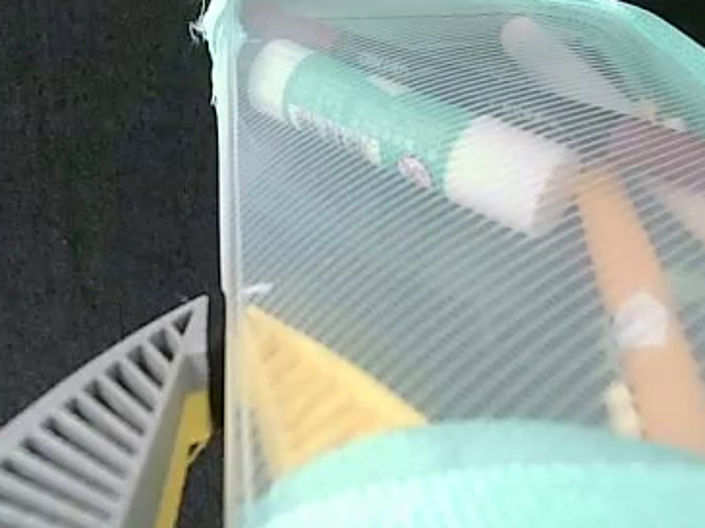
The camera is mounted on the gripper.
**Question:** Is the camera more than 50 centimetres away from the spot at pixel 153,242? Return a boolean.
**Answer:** False

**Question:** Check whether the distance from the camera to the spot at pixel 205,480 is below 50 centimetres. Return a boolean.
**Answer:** True

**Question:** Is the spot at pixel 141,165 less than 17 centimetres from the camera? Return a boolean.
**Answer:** False

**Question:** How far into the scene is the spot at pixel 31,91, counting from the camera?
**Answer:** Depth: 21.9 centimetres.

